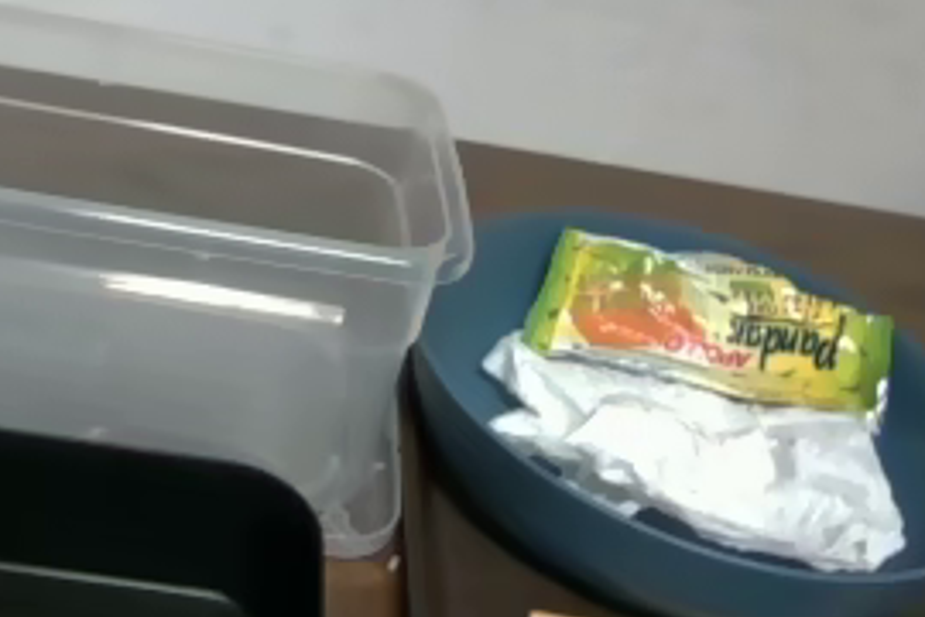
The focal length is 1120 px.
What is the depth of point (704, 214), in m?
0.613
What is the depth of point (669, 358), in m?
0.435
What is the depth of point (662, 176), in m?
0.648
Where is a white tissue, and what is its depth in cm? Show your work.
Pixel: (765, 471)
Endpoints: (510, 413), (897, 506)
Apparent span = sqrt((897 - 510)^2 + (506 - 413)^2) = 398 px
Real span ≈ 12.7 cm
Distance from the camera = focal length * real span / apparent span = 1120 * 12.7 / 398 = 35.7 cm
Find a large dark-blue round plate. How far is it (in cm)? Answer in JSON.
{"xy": [642, 560], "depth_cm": 31.0}
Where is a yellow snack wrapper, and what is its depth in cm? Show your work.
Pixel: (686, 317)
Endpoints: (546, 283), (890, 363)
Apparent span = sqrt((890 - 546)^2 + (363 - 283)^2) = 353 px
Real span ≈ 13.2 cm
Distance from the camera = focal length * real span / apparent span = 1120 * 13.2 / 353 = 41.9 cm
